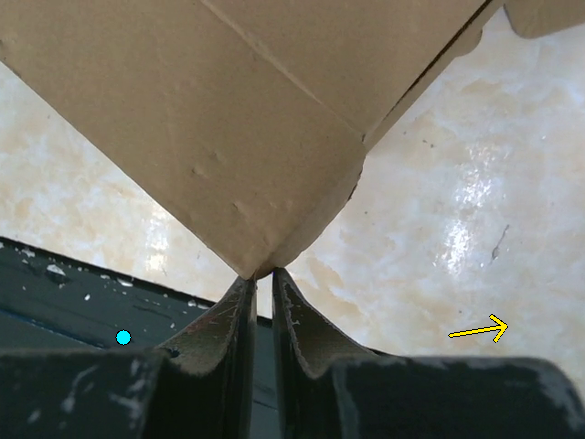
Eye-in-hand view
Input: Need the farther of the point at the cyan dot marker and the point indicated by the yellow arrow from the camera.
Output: That's the point at the cyan dot marker.
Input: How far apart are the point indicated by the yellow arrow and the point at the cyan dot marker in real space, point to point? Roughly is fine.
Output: Approximately 278 millimeters.
